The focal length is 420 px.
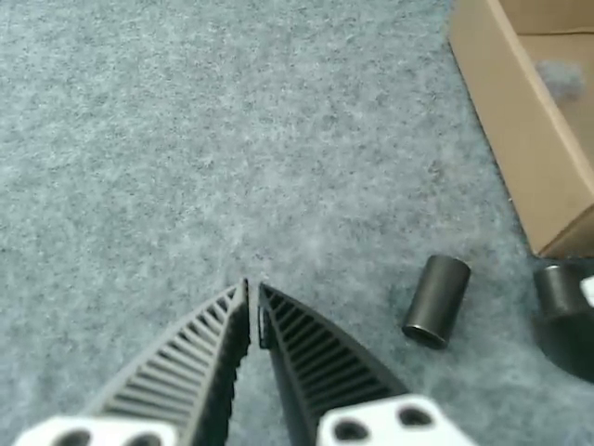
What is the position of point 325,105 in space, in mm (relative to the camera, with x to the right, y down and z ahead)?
(20, -64, 232)

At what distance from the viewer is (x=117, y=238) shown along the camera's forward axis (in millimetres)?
197

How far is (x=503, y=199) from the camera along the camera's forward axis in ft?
0.662

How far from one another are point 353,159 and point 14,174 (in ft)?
0.563

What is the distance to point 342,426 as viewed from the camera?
0.071 metres

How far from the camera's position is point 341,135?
0.222 metres

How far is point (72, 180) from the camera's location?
8.33 inches

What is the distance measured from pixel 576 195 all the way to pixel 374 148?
9.3cm

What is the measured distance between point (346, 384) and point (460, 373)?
10.5cm

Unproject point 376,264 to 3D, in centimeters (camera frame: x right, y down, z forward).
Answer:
(3.9, 1.9, 18.8)

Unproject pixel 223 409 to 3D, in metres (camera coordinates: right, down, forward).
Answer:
(-0.015, 0.041, 0.093)

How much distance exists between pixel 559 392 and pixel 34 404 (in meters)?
0.205

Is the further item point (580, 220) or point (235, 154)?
point (235, 154)

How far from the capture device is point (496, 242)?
192 millimetres

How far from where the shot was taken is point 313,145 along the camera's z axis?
21.9 centimetres

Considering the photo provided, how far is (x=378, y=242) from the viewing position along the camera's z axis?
19.3 centimetres

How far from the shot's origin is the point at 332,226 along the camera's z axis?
0.646 feet

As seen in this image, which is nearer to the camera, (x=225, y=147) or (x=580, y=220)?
(x=580, y=220)

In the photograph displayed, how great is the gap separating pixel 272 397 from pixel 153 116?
0.516 ft

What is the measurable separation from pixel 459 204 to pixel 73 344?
0.182 metres
